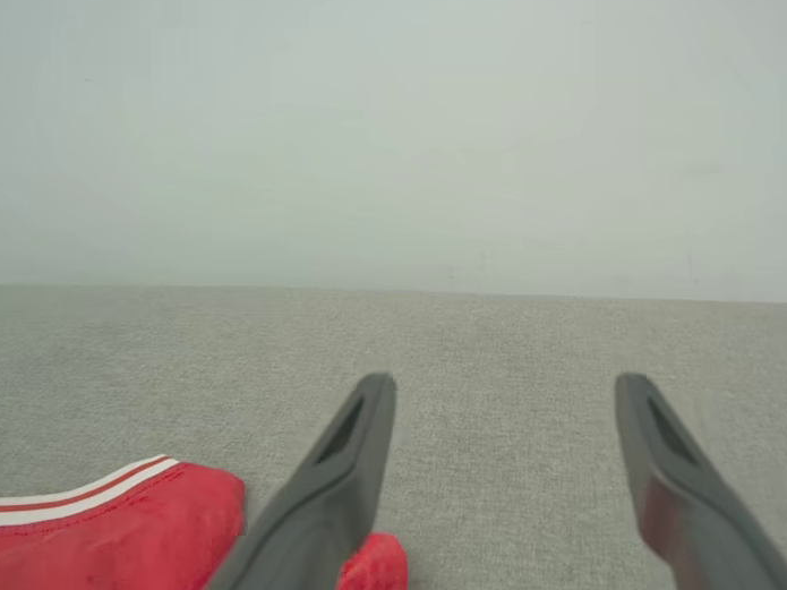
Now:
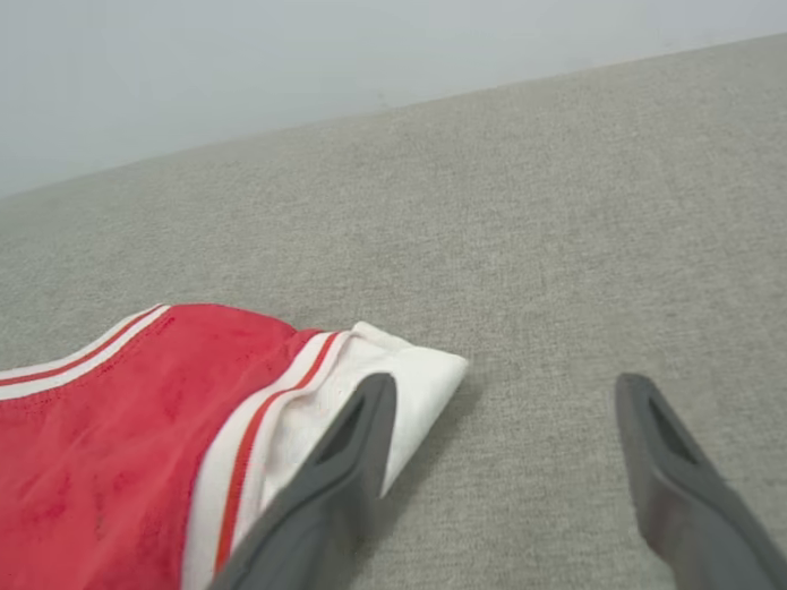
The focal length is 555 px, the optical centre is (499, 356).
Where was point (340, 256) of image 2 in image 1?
[426, 432]
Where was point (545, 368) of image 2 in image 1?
[592, 575]
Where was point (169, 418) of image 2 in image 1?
hidden
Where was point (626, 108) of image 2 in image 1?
[668, 350]
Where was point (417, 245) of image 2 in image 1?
[492, 437]
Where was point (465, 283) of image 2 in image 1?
[531, 483]
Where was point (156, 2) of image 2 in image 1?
[290, 162]
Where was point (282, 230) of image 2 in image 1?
hidden
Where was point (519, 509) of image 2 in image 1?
out of view
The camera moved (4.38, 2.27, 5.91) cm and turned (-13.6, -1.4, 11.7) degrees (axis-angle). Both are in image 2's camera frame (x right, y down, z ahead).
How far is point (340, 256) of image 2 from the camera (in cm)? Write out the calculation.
Match in image 1: (426, 432)
Lens distortion: small
Corrected for the turn = (426, 432) rotated by (13.6, 1.4, -11.7) degrees = (444, 312)
Parallax in x = 444 − 340 = 104 px
Pixels from centre = 444 − 499 = -55 px
Depth = (focal length × move right − pixels from centre × move ahead) / parallax = (555 × 4.38 − (-55) × 5.91) / 104 = (2430.9 − (-325.05)) / 104 = 2755.95 / 104 = 26.5 cm
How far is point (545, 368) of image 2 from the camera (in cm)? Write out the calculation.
Match in image 1: (592, 575)
Lens distortion: small
Corrected for the turn = (592, 575) rotated by (13.6, 1.4, -11.7) degrees = (628, 412)
Parallax in x = 628 − 545 = 83 px
Pixels from centre = 628 − 499 = 129 px
Depth = (focal length × move right − pixels from centre × move ahead) / parallax = (555 × 4.38 − 129 × 5.91) / 83 = (2430.9 − 762.39) / 83 = 1668.51 / 83 = 20.1 cm
